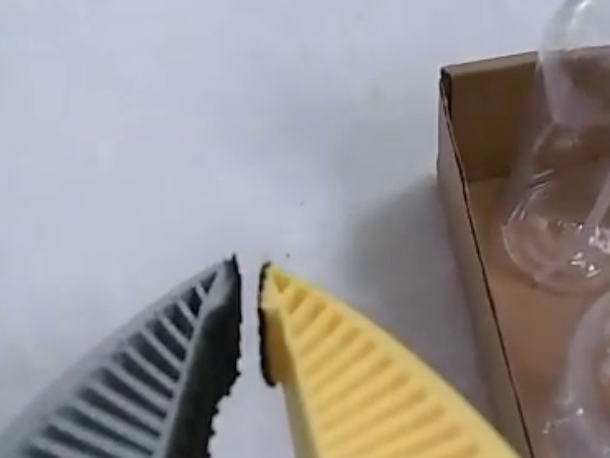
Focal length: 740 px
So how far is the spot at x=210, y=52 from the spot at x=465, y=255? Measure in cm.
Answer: Just about 14.3 centimetres.
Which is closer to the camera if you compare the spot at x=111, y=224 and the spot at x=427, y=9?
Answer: Closer: the spot at x=111, y=224
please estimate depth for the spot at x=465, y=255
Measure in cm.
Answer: That's 20.8 centimetres.
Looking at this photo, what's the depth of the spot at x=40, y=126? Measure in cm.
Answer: 28.3 centimetres, roughly.
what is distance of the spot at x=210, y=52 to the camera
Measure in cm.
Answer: About 29.4 centimetres from the camera.
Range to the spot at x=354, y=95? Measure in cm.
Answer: Depth: 27.4 centimetres.
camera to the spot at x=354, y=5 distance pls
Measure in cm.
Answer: The camera is 30.0 centimetres from the spot at x=354, y=5.
